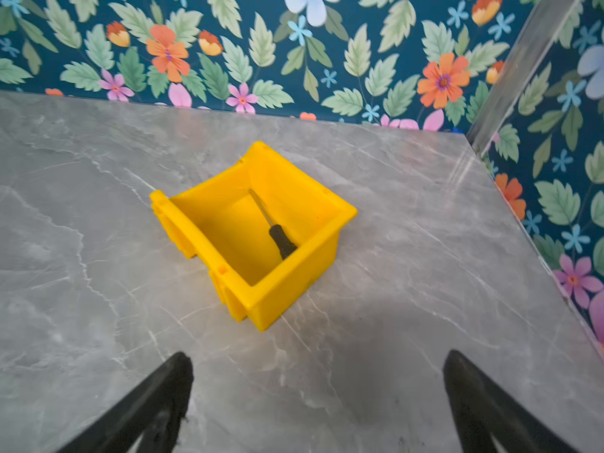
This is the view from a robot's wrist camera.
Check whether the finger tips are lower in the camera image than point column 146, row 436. no
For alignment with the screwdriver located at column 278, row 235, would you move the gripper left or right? left
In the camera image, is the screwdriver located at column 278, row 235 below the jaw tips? no
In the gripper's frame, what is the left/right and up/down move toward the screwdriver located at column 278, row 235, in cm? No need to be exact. left 3 cm, down 5 cm
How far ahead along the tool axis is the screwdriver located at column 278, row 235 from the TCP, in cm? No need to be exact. 18 cm
